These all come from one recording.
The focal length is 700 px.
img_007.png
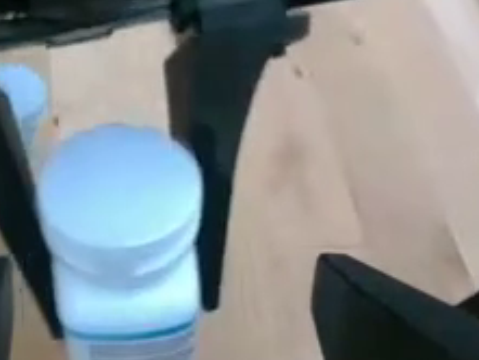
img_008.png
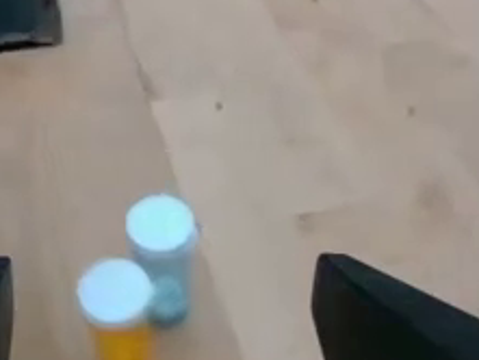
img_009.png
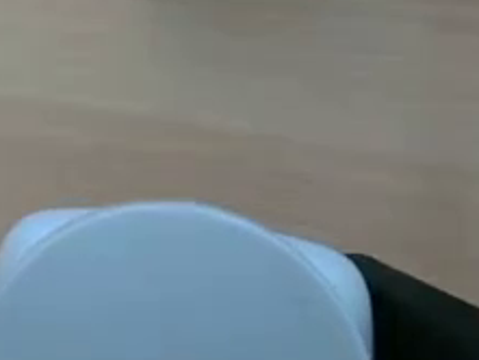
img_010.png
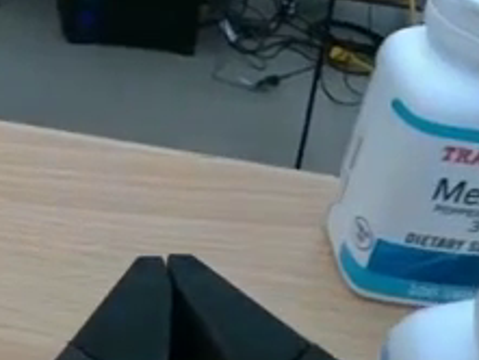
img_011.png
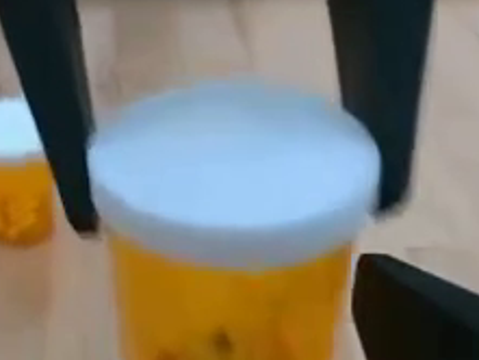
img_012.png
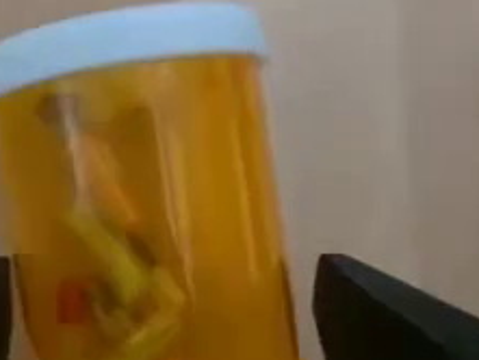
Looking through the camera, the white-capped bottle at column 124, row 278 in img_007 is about 16.3 cm away.
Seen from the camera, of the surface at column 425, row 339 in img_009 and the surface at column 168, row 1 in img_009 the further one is the surface at column 168, row 1 in img_009.
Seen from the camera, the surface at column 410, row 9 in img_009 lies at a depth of 17.8 cm.
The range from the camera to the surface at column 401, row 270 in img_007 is 33.4 cm.
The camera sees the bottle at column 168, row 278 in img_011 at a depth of 10.5 cm.
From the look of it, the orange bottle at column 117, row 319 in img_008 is 24.1 cm from the camera.
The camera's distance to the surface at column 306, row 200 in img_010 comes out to 21.9 cm.
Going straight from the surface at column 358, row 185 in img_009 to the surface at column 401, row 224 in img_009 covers 1.3 cm.
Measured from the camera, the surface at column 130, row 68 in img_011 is 49.6 cm away.
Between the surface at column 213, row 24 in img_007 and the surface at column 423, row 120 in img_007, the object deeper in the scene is the surface at column 423, row 120 in img_007.
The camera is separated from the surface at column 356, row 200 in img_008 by 35.9 cm.
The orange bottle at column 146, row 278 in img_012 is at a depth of 8.9 cm.
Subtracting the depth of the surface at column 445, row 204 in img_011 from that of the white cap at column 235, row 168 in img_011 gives -32.0 cm.
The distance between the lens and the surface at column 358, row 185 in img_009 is 16.6 cm.
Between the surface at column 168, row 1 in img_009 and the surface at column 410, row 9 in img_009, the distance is 5.8 cm.
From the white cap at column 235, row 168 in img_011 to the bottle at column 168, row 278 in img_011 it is 1.9 cm.
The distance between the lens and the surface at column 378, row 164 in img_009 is 16.8 cm.
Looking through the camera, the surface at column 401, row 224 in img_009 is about 16.7 cm away.
